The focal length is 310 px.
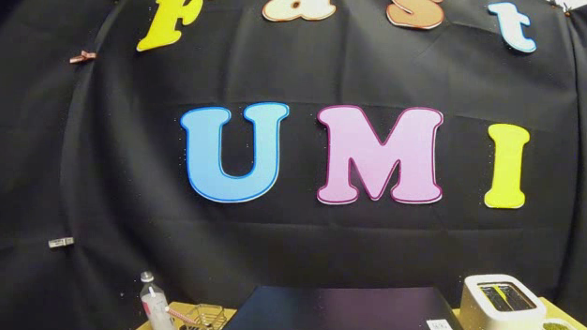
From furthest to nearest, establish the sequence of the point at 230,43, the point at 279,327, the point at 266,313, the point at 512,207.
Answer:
the point at 230,43 → the point at 512,207 → the point at 266,313 → the point at 279,327

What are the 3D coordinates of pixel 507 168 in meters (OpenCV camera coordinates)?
(0.654, -0.011, 0.787)

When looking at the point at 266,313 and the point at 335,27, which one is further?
the point at 335,27

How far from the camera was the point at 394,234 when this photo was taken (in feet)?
2.630

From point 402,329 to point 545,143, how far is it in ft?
3.003

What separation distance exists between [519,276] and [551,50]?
1.029 m

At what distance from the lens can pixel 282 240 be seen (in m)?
0.836

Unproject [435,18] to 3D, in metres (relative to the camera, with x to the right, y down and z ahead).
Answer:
(0.428, -0.607, 0.867)

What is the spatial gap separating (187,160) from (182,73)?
326mm

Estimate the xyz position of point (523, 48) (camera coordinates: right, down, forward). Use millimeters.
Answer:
(782, -553, 827)

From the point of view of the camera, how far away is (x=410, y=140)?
0.829 meters

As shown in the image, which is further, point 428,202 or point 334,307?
point 428,202

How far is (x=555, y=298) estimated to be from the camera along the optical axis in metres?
0.728

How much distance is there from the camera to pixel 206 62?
0.912 meters

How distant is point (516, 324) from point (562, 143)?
0.848 metres

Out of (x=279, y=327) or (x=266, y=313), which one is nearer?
(x=279, y=327)

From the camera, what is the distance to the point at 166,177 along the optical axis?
0.880 metres

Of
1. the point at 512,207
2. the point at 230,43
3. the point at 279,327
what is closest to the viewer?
the point at 279,327

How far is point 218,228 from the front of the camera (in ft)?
2.817

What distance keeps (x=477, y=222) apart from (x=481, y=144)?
279 millimetres

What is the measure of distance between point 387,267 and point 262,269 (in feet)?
1.191

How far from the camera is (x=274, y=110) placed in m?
0.879

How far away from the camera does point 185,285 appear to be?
2.746ft
